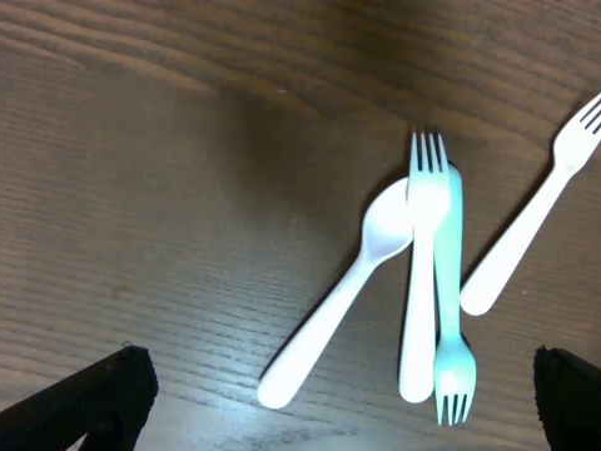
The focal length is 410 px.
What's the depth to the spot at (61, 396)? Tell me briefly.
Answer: The depth of the spot at (61, 396) is 0.072 m.
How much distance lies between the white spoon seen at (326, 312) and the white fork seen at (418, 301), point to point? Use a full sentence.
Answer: Going straight from the white spoon seen at (326, 312) to the white fork seen at (418, 301) covers 0.056 m.
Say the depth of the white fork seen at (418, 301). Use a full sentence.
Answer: The distance between the lens and the white fork seen at (418, 301) is 0.239 m.
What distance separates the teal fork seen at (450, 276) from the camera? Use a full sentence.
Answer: Seen from the camera, the teal fork seen at (450, 276) lies at a depth of 0.238 m.
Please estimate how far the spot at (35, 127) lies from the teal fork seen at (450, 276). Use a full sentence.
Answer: Taking depth into account, the spot at (35, 127) and the teal fork seen at (450, 276) are 0.253 m apart.
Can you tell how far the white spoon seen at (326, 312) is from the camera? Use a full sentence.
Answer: The z-distance from the camera to the white spoon seen at (326, 312) is 0.237 m.
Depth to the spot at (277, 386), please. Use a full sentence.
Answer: The camera is separated from the spot at (277, 386) by 0.239 m.
